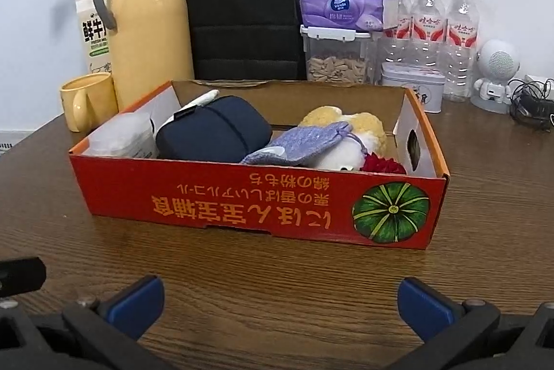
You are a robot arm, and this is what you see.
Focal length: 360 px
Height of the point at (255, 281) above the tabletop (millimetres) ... 0
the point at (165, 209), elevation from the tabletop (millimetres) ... 22
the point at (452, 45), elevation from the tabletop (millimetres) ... 107
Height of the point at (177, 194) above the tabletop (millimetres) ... 40
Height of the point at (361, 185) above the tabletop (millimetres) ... 62
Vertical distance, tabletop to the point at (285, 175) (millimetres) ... 65
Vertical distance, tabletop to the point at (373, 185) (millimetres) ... 63
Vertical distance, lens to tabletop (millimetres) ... 199
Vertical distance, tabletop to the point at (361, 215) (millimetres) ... 34
